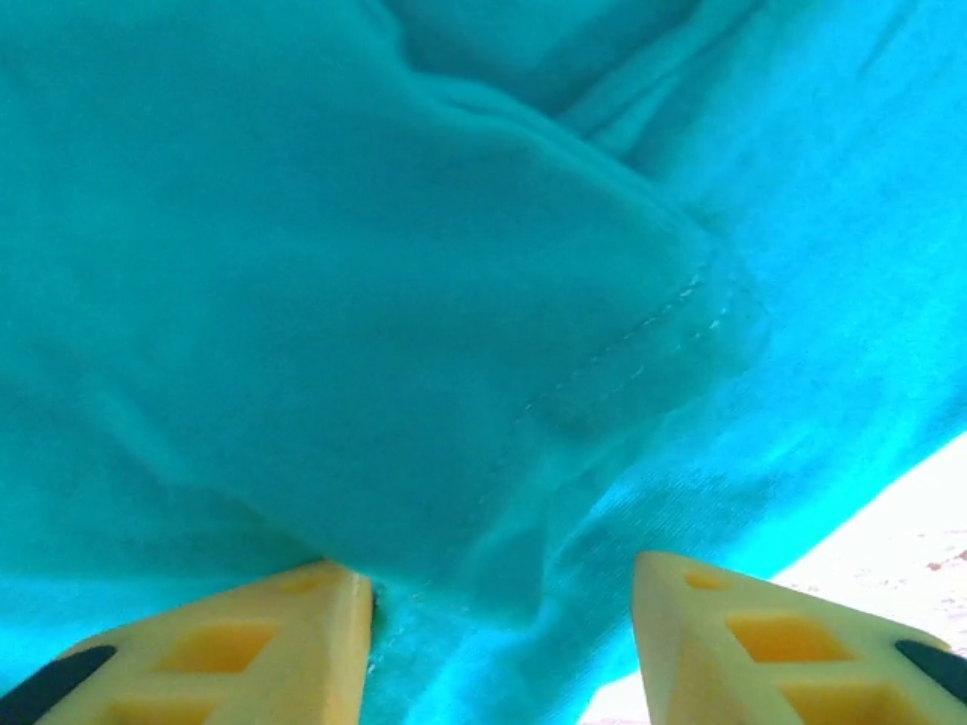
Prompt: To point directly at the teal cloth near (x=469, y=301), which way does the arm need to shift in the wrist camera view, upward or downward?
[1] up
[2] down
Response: [1]

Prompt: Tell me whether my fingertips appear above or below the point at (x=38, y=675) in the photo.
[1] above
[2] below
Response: [1]

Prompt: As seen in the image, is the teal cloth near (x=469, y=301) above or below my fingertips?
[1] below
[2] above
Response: [2]

